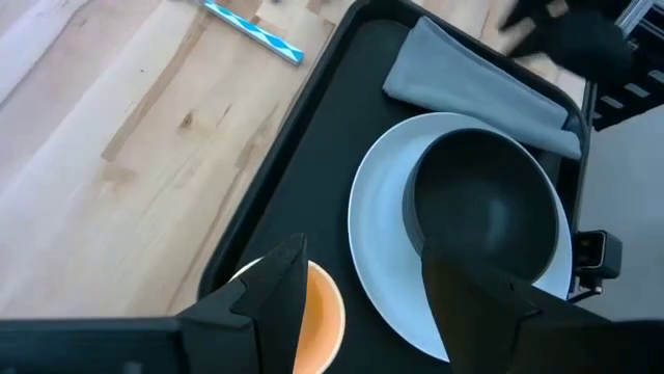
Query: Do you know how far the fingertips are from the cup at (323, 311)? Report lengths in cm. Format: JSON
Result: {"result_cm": 18.1}
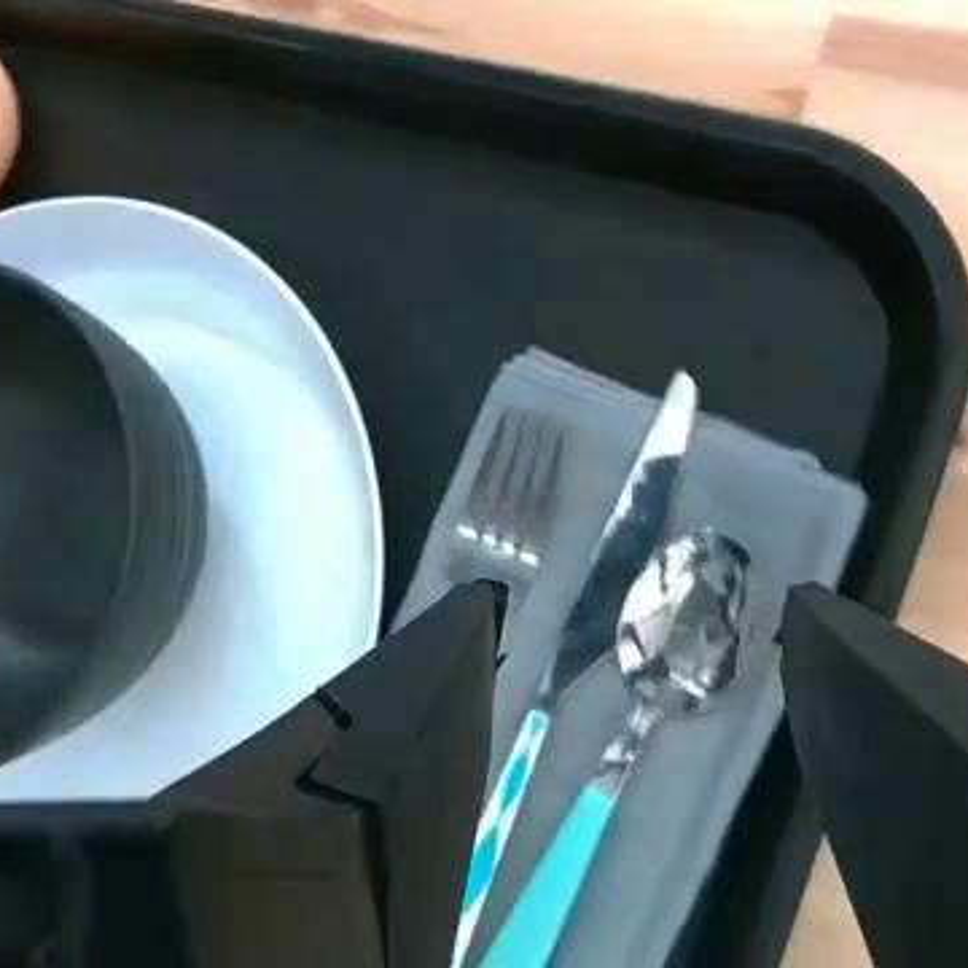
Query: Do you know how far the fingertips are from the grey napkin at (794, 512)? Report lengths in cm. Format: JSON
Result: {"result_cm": 14.9}
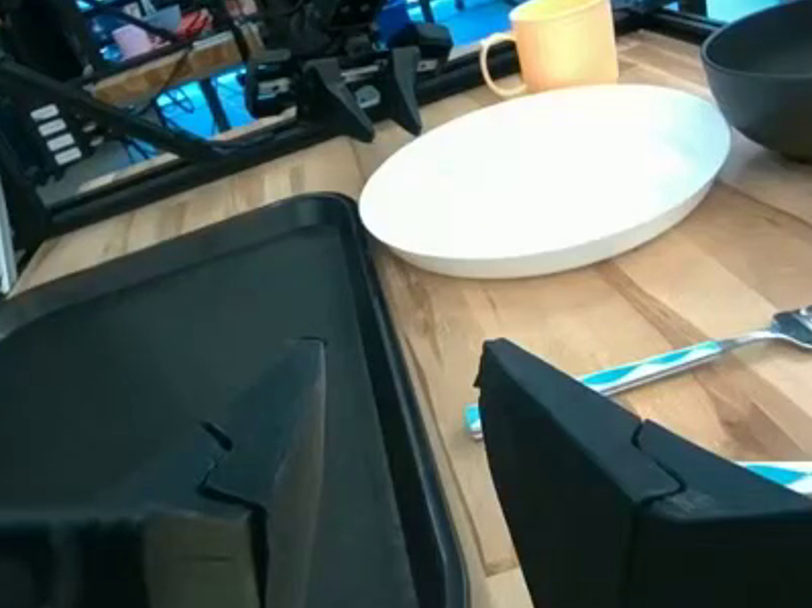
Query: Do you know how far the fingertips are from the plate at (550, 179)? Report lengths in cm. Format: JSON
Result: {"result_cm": 42.0}
